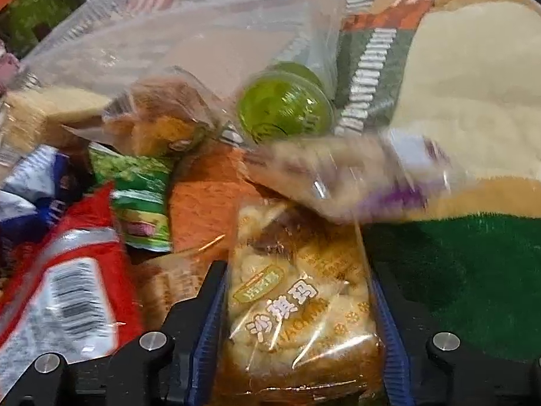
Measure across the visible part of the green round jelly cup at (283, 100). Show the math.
True size ≈ 5.2 cm
Endpoints: (236, 108), (326, 94)
Size in pixels = √((326 - 236)² + (108 - 94)²) = 91 px
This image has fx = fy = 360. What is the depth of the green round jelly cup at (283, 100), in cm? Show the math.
Distance = focal length × true size / size in pixels = 360 × 5.2 / 91 = 20.6 cm
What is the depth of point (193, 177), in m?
0.210
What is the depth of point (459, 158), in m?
0.181
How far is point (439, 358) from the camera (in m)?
0.069
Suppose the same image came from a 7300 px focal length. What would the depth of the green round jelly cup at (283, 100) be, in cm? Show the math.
Distance = focal length × true size / size in pixels = 7300 × 5.2 / 91 = 417.1 cm
